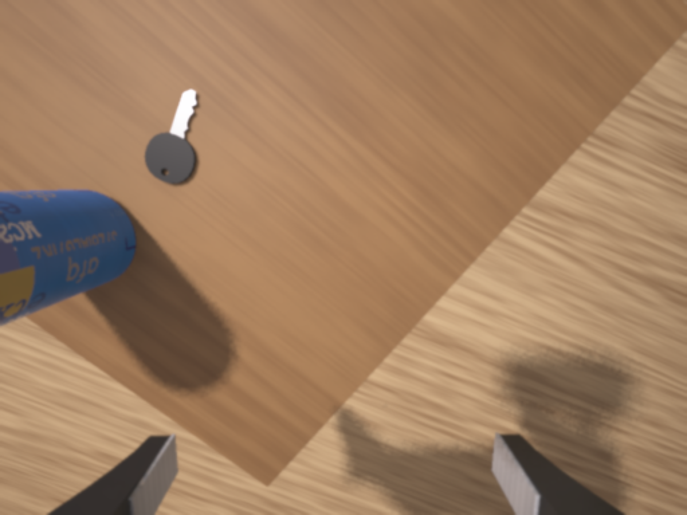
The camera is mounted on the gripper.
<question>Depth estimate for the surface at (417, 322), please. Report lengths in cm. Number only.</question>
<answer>22.6</answer>
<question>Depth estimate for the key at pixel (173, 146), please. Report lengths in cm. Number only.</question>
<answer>20.5</answer>
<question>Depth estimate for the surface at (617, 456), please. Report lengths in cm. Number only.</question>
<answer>24.3</answer>
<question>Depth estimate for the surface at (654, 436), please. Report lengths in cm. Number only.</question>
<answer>24.0</answer>
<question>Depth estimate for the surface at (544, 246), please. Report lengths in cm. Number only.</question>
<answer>21.8</answer>
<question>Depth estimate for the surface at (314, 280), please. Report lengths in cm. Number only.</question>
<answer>22.2</answer>
